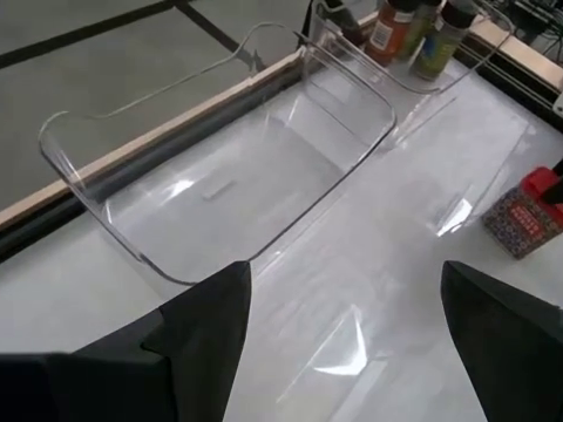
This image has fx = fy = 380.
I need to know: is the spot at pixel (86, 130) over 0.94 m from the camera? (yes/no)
Yes.
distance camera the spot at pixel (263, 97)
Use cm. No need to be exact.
That's 47 cm.
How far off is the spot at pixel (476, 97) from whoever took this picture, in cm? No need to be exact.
About 55 cm from the camera.
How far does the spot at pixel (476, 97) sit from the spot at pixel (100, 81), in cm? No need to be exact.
roughly 153 cm
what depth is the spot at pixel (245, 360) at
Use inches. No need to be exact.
Depth: 12 in.
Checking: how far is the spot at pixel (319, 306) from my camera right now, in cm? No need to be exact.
I'd estimate 35 cm.
